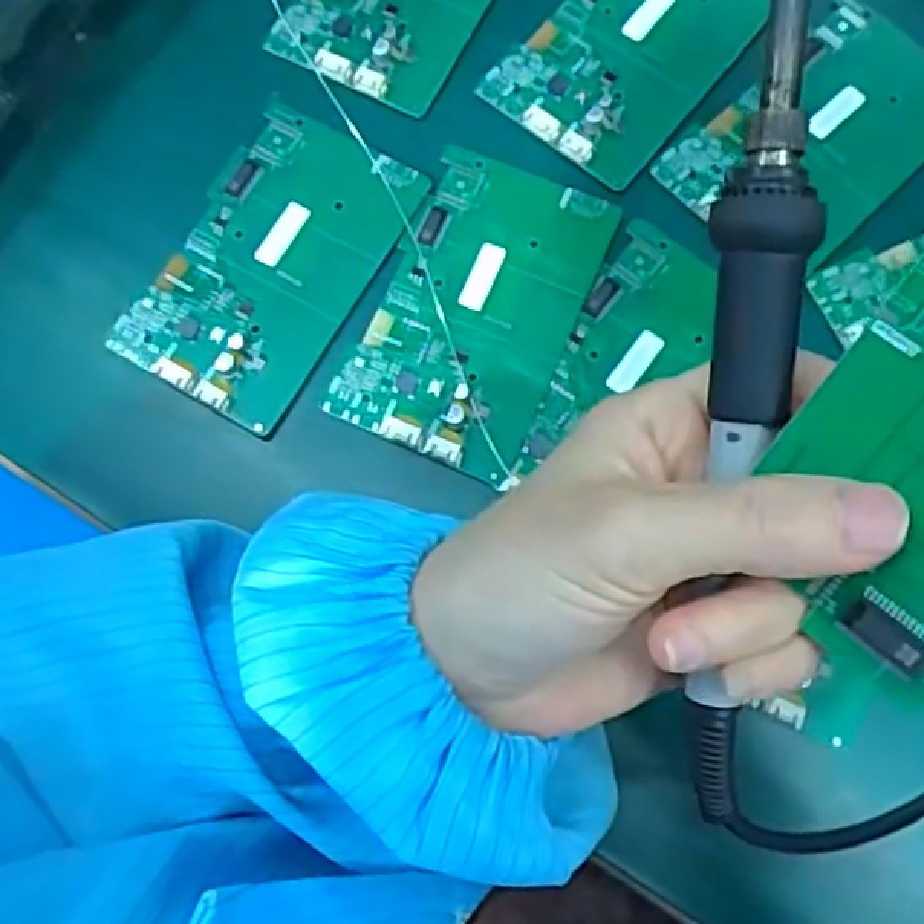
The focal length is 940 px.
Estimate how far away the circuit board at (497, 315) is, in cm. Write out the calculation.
Endpoints: (531, 174), (410, 449)
Real size: about 12.4 cm
Size in the image = sqrt((531 - 410)^2 + (449 - 174)^2) = 300 px
Depth = focal length * real size / size in the image = 940 * 12.4 / 300 = 38.9 cm
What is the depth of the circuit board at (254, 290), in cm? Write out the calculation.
Endpoints: (347, 137), (181, 392)
Real size: about 12.7 cm
Size in the image = sqrt((347 - 181)^2 + (392 - 137)^2) = 304 px
Depth = focal length * real size / size in the image = 940 * 12.7 / 304 = 39.3 cm
